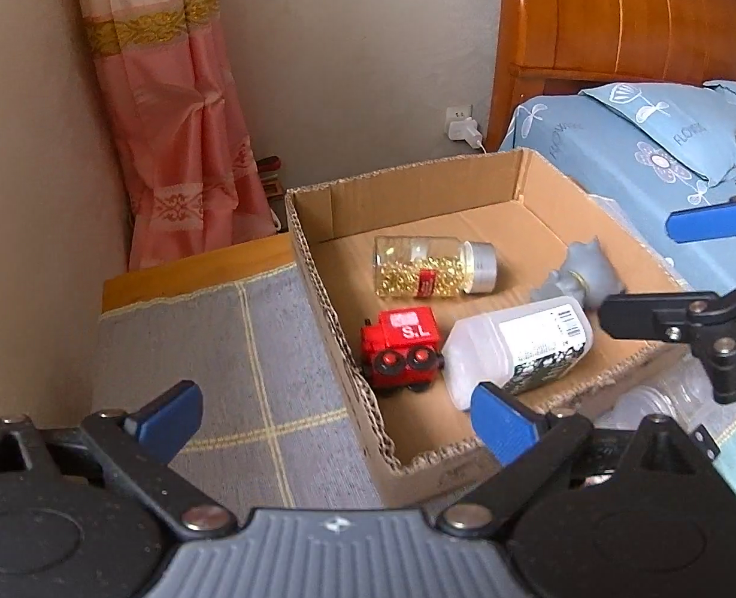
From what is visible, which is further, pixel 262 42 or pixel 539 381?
pixel 262 42

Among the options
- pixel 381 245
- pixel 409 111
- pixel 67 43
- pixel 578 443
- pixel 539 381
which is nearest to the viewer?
pixel 578 443

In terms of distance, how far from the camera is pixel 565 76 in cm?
96.0

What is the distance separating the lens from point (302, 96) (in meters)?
1.00

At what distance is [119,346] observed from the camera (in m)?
0.32

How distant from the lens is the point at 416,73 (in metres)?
1.06

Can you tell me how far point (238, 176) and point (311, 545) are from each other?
35.00 inches

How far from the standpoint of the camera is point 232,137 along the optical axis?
805 millimetres

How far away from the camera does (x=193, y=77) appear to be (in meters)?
0.61

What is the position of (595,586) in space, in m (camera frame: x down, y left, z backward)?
(0.035, -0.029, -0.041)

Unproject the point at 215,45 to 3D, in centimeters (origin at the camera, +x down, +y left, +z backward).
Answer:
(-40.5, 23.9, -60.3)

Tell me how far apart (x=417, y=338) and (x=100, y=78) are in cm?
64.7

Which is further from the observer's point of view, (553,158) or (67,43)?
(553,158)

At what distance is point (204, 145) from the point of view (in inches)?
27.22

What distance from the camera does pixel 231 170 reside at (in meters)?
0.74

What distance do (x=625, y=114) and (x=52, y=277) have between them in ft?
3.83

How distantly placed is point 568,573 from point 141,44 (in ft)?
2.35

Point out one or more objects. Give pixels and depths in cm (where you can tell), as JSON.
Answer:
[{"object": "clear glossy glass jar", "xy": [426, 266]}, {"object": "translucent white plastic bottle", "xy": [516, 349], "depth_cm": 24.2}, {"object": "brown corrugated cardboard box", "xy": [336, 334], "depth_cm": 25.3}, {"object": "shiny red plastic toy train", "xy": [402, 349], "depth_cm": 28.1}]
